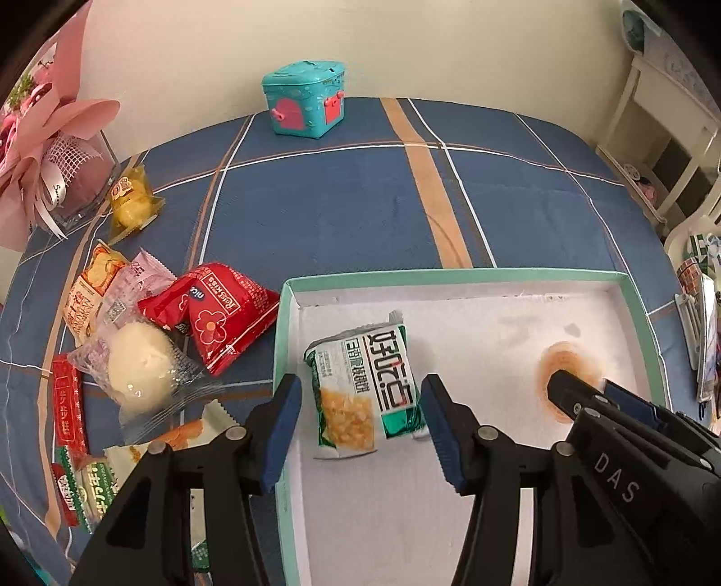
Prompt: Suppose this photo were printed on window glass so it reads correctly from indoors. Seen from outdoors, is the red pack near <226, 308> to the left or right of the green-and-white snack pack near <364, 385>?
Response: Right

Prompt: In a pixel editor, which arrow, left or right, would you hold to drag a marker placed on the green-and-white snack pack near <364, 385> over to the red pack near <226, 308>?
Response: Left

